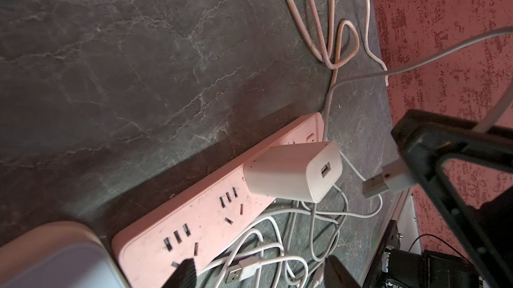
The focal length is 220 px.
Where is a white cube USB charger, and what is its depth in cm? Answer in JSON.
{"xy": [293, 174], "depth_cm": 13.7}
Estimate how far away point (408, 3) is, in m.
0.53
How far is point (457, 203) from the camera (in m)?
0.09
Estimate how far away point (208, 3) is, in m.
0.19
